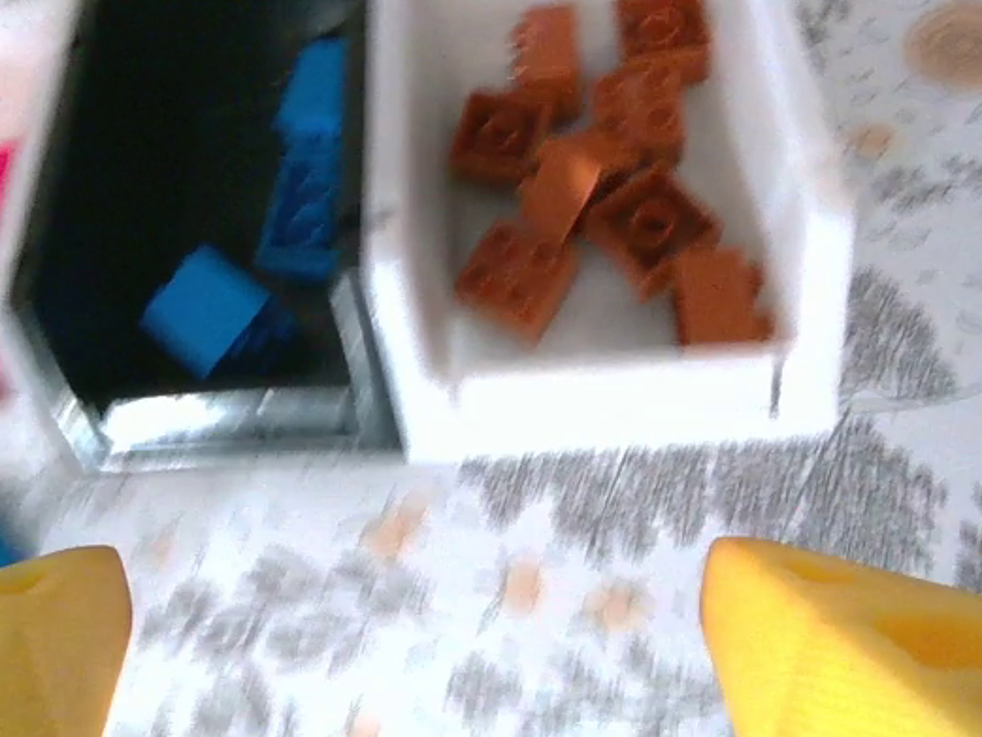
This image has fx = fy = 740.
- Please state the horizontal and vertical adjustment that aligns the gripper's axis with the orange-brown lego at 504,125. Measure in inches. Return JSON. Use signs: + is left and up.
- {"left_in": -1.4, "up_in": 0.6}
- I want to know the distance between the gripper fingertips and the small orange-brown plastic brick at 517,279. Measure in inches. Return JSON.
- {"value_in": 6.5}
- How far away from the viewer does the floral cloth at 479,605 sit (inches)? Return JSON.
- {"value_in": 9.2}
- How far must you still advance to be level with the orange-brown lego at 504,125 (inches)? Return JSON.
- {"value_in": 8.0}
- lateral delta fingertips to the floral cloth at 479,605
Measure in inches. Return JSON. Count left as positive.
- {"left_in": -0.9}
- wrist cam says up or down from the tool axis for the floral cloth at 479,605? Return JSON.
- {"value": "down"}
